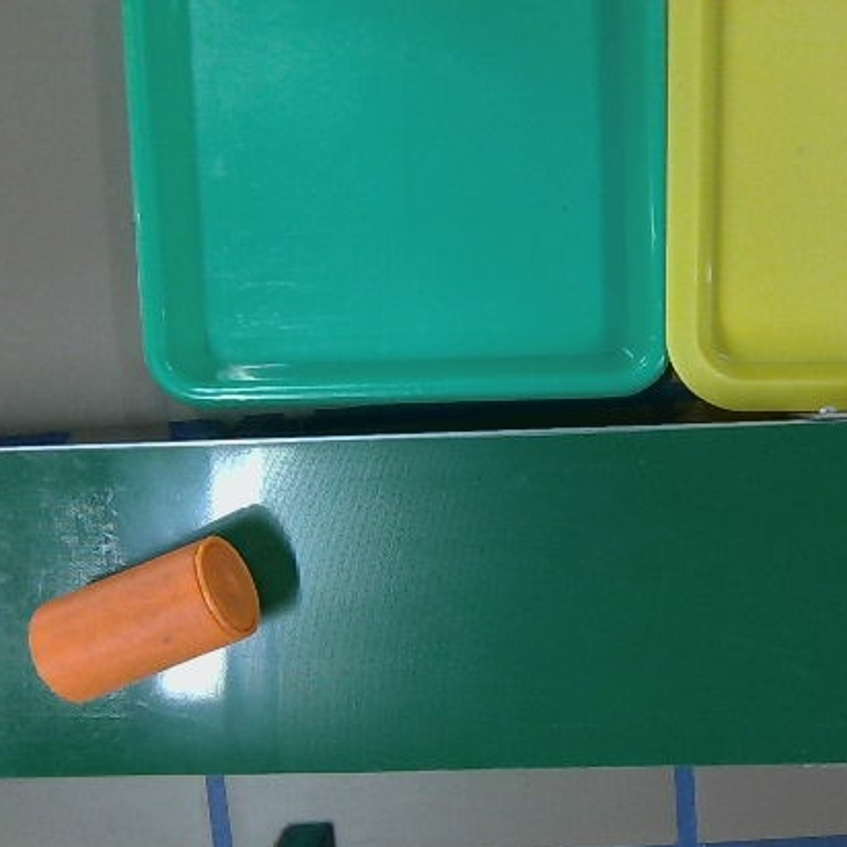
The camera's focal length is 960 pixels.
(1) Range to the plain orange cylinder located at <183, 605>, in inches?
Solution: 15.5 inches
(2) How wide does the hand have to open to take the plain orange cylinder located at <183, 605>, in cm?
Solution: 4.4 centimetres
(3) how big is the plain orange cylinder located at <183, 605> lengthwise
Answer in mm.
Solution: 94 millimetres
